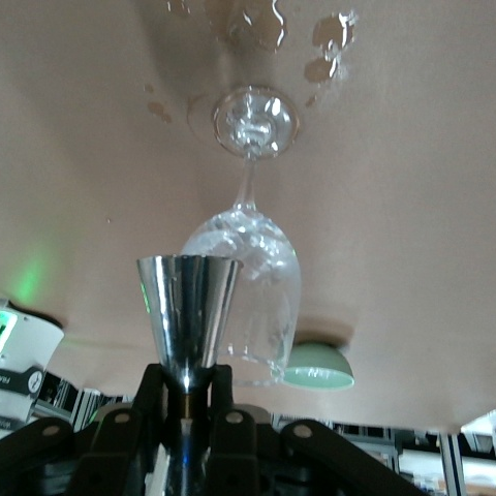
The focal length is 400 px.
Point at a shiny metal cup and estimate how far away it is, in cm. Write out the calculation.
Location: (187, 288)
Edges: (188, 255), (188, 392)
Apparent size = 392 - 255 = 137 px
True size ≈ 4.8 cm
Distance from the camera = focal length × true size / apparent size = 400 × 4.8 / 137 = 14.0 cm
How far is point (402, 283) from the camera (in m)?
0.50
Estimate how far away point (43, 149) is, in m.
0.38
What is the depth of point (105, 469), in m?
0.09
